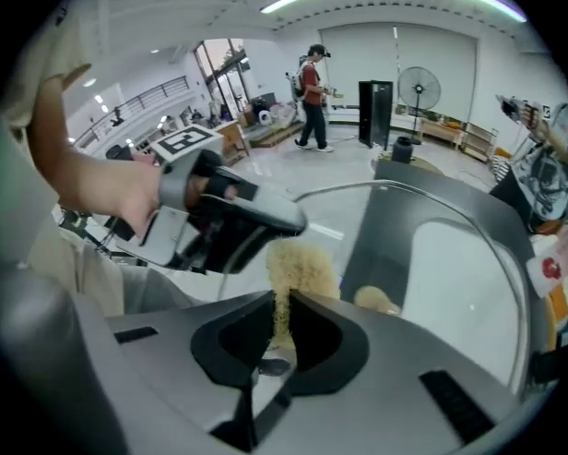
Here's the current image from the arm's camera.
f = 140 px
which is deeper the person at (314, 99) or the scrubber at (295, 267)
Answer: The person is further away.
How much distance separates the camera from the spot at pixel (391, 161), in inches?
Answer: Depth: 11.6 inches.
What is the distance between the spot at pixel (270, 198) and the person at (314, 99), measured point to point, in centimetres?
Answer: I'd say 252.5 centimetres.
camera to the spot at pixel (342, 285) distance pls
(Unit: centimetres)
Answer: 15.5 centimetres, roughly.
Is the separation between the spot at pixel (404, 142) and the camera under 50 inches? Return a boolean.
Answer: true
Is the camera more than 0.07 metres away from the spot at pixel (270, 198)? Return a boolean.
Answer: true
